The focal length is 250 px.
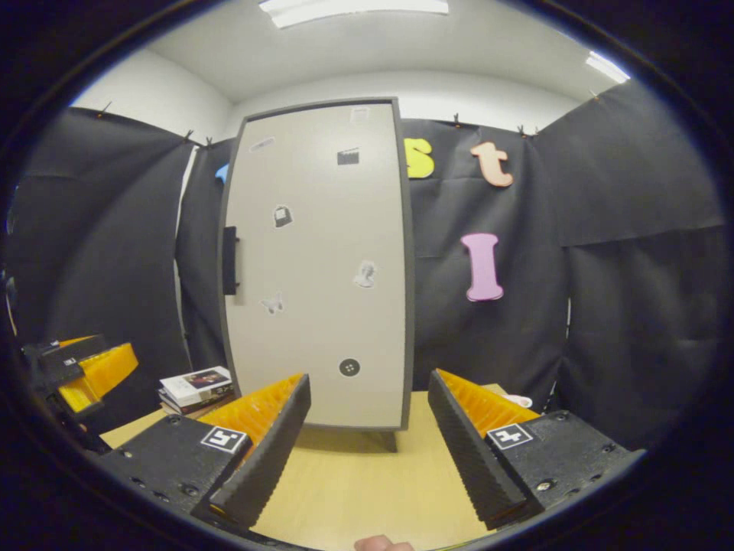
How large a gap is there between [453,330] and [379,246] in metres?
0.698

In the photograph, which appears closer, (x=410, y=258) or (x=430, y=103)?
(x=410, y=258)

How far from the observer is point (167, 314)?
0.827 meters

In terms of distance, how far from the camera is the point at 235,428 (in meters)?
0.073

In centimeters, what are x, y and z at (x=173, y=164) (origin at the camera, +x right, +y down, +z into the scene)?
(-99.3, -65.7, 83.9)

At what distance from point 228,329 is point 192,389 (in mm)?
379

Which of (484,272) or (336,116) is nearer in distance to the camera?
(336,116)

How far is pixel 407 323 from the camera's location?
432 mm

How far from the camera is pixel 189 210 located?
3.138ft

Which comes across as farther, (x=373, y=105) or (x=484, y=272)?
(x=484, y=272)

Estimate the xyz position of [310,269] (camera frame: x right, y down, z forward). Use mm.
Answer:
(-104, -12, 438)

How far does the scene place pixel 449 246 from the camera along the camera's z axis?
3.199ft

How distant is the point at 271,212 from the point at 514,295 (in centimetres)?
96.7

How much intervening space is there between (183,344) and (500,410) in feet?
4.199

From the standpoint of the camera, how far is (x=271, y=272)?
444 mm

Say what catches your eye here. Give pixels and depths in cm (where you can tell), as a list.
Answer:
- slim black handle (228,259): 44.1 cm
- pale wooden desk (362,481)
- shut beige dark-framed cabinet door (319,259): 43.6 cm

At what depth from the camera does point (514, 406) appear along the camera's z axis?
0.278ft

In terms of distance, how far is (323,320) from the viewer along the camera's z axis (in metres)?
0.437
